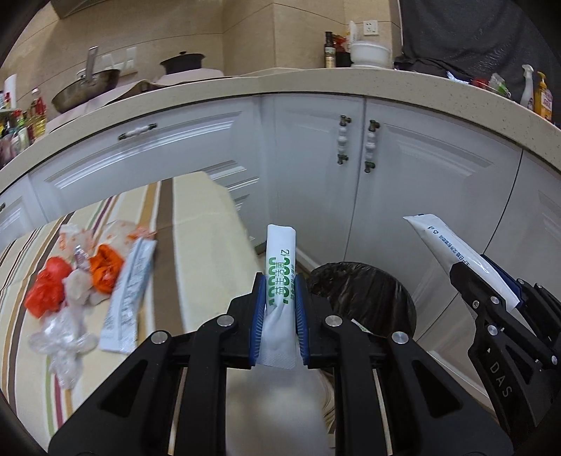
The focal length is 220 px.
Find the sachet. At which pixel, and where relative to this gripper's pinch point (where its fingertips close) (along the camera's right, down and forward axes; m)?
(281, 277), offset (0.000, -0.006, -0.008)

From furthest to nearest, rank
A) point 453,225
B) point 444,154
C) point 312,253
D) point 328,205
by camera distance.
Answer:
point 312,253 → point 328,205 → point 453,225 → point 444,154

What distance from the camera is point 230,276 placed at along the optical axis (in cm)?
20.0

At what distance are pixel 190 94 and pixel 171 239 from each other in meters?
0.472

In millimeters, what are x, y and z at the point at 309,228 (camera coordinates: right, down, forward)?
(97, 7, 744)

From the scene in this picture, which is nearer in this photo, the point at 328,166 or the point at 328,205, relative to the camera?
the point at 328,166

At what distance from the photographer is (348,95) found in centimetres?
40.4

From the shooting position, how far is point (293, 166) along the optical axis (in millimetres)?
678

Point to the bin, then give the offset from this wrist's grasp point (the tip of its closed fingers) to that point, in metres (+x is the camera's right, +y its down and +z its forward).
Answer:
(365, 298), offset (0.212, 0.145, 0.364)

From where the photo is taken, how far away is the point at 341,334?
70 mm

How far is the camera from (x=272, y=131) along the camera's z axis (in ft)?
2.250

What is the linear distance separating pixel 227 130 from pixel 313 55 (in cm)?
55.6

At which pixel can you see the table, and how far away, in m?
(196, 228), 0.268 m

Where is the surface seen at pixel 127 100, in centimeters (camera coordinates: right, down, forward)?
(-40.2, -33.0, 38.4)

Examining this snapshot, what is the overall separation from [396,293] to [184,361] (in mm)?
505

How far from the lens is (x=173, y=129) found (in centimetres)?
53.0

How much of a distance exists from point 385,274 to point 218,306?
439mm

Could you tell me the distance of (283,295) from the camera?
0.375 ft

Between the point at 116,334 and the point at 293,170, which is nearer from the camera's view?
the point at 116,334

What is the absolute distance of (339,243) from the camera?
2.097 feet

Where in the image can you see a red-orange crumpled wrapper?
[47,291]
